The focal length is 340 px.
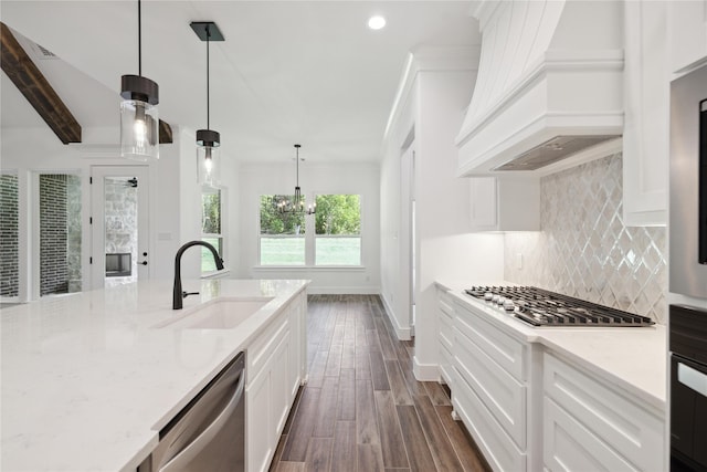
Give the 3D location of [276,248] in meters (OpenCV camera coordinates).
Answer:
(-1.71, 0.27, 7.52)

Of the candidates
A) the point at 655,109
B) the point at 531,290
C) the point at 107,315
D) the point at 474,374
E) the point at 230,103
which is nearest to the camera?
the point at 655,109

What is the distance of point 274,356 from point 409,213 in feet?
9.20

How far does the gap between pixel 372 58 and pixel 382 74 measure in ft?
1.10

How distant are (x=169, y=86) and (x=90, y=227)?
2738 millimetres

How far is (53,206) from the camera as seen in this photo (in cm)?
514

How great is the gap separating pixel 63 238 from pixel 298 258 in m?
3.99

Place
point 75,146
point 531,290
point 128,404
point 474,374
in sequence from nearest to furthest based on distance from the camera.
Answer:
point 128,404, point 474,374, point 531,290, point 75,146

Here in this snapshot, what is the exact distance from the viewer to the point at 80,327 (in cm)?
137

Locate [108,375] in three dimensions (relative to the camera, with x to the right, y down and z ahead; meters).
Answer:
(-0.65, 0.37, 0.90)

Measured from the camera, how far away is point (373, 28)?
8.57 feet

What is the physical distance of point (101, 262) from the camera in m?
5.03

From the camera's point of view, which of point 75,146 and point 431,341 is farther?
point 75,146

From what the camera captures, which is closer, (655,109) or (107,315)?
(655,109)

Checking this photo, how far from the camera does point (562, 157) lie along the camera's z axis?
1938mm

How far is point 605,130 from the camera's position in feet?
4.51

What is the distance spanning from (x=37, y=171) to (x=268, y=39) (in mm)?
4695

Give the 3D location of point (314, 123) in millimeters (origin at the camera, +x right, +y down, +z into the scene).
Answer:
(-557, -1600, 4809)

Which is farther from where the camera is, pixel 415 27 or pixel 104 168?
pixel 104 168

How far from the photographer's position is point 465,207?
120 inches

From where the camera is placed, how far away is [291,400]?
2.34m

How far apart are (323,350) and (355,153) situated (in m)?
4.02

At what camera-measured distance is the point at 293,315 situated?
2.40 m
